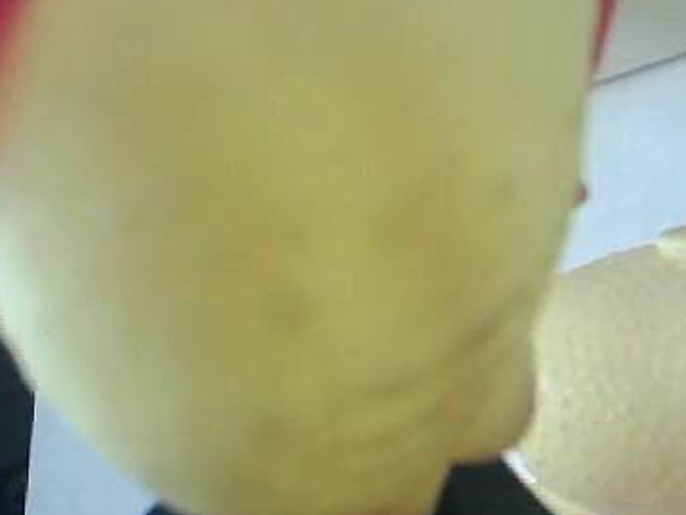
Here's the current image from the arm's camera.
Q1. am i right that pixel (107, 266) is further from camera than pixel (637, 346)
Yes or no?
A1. No

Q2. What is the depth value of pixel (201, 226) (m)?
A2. Around 0.060 meters

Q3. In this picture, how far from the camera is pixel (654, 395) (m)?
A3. Around 0.261 meters

